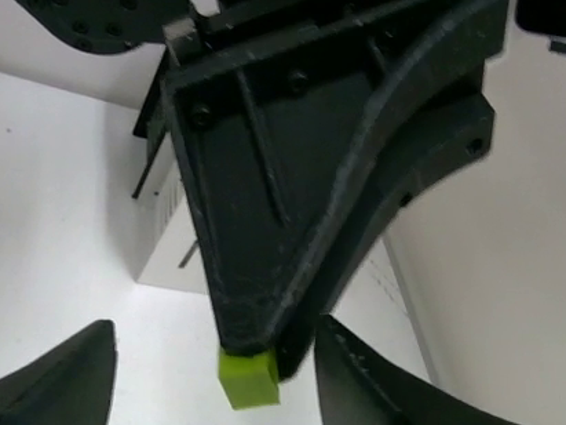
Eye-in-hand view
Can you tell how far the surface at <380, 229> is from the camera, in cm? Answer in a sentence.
Measured from the camera, the surface at <380, 229> is 17.9 cm away.
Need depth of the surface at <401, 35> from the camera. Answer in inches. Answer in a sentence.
The surface at <401, 35> lies at roughly 6.4 in from the camera.
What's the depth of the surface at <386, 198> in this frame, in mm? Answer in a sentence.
Relative to the camera, the surface at <386, 198> sits at a depth of 174 mm.
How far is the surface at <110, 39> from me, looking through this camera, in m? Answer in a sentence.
In this image, the depth of the surface at <110, 39> is roughly 0.225 m.
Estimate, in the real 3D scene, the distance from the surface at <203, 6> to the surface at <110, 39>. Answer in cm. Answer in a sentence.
Measured point to point, the surface at <203, 6> and the surface at <110, 39> are 39.8 cm apart.
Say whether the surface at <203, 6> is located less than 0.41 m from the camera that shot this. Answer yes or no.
No.
